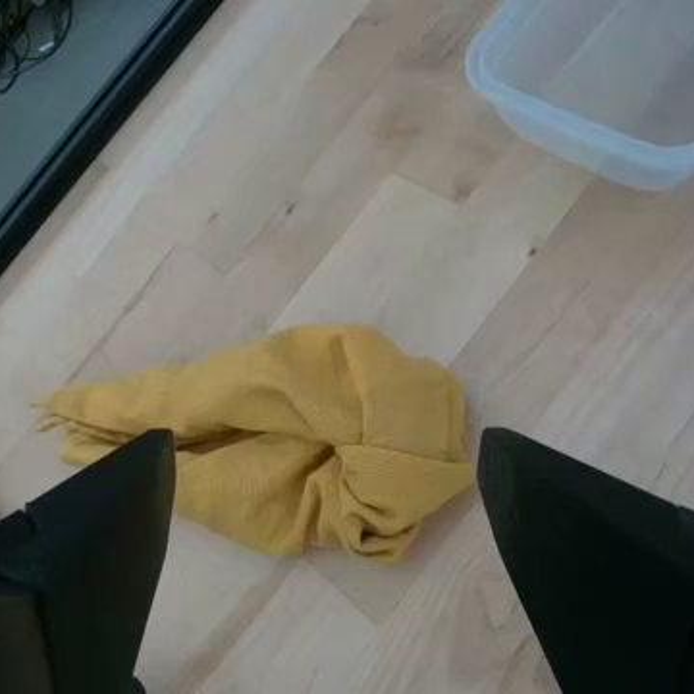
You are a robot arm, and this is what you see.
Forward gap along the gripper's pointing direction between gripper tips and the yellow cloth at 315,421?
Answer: 0.135 metres
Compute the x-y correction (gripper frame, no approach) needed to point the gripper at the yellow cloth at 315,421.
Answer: right 0.006 metres, then down 0.059 metres
